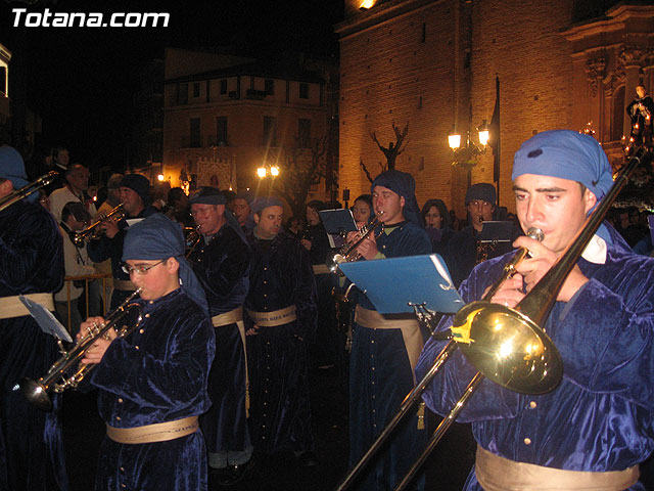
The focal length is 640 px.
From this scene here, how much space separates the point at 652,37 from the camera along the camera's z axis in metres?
21.2

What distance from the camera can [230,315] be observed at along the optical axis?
216 inches

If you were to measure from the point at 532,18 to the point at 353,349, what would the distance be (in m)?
26.0

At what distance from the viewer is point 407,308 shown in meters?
2.76

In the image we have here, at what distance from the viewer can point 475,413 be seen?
2.26m

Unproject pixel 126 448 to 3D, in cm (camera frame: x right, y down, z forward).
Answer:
(-104, 105, 332)

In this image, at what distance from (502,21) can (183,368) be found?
28863 mm

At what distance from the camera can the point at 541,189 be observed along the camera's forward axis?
219 centimetres

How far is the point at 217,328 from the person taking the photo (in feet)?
17.8

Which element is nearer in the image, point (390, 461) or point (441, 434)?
point (441, 434)

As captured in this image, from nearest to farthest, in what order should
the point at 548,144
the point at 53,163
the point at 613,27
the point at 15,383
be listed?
the point at 548,144 → the point at 15,383 → the point at 53,163 → the point at 613,27

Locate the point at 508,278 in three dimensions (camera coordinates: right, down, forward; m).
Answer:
(0.61, 0.11, 2.16)

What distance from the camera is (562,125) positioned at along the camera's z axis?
25656mm

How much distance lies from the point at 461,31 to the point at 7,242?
29.5m

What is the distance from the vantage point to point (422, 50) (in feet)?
107

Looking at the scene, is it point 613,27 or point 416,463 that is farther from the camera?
point 613,27

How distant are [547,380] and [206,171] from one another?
49.2m

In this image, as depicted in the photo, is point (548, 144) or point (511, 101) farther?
point (511, 101)

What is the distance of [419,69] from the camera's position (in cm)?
3294

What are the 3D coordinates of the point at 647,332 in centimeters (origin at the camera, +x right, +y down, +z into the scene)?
(100, 27, 200)

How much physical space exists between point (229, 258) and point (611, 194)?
12.7 ft

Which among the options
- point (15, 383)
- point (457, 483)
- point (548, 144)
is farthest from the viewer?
point (457, 483)

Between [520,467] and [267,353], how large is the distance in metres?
4.04
